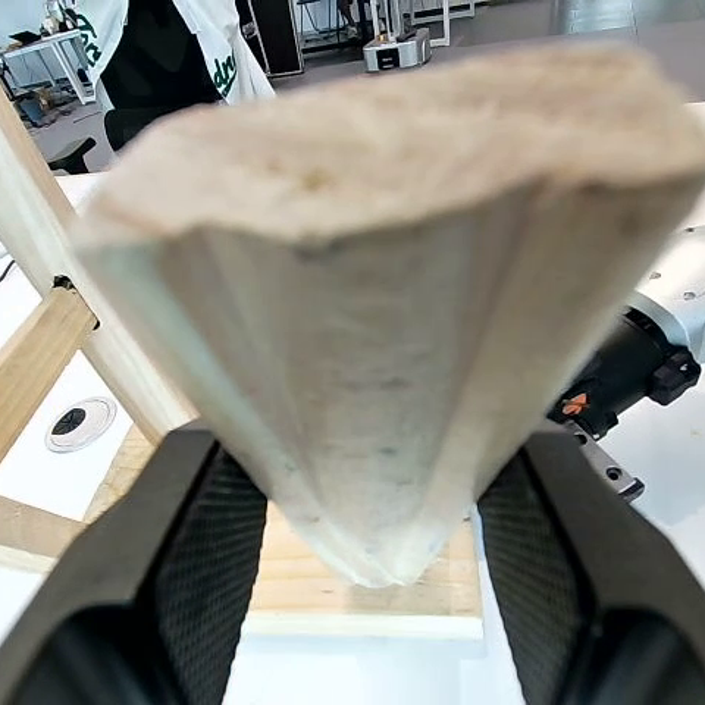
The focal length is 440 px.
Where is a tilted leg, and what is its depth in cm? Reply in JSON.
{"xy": [387, 294], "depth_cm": 4.3}
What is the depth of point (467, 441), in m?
0.06
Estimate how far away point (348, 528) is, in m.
0.09
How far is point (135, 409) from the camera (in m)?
0.26
